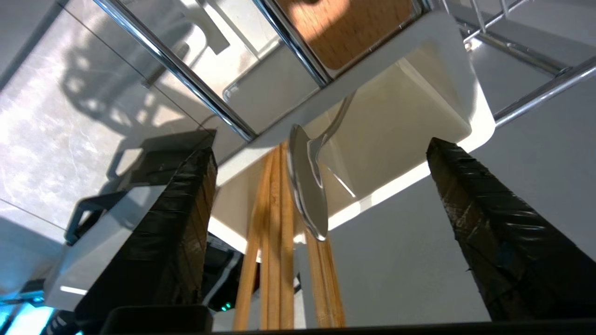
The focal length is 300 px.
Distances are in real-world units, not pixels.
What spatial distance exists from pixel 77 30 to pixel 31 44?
110mm

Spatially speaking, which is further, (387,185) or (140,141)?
(140,141)

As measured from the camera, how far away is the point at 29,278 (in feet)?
3.729

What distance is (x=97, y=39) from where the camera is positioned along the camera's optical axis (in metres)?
0.640

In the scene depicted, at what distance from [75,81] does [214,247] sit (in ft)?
1.662

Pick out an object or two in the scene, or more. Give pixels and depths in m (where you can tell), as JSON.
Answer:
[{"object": "chopsticks", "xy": [274, 223]}, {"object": "white utensil cup", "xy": [447, 56], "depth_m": 0.144}, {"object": "silver utensil", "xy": [305, 186]}]

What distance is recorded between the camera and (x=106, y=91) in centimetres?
72.1

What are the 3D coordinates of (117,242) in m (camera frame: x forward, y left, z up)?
(0.664, 0.394, -0.160)

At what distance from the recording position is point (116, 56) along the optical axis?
0.665 metres

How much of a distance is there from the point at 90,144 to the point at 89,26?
0.323 meters

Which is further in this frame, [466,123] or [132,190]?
[132,190]

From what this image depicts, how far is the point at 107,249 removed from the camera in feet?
2.225

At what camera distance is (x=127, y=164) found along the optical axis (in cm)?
86.2

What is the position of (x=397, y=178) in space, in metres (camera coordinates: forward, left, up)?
(0.177, -0.060, -0.005)

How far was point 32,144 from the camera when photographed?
0.800 meters

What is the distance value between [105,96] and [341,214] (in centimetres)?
75.6

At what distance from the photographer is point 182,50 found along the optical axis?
2.017 ft

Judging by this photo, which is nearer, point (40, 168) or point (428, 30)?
point (428, 30)
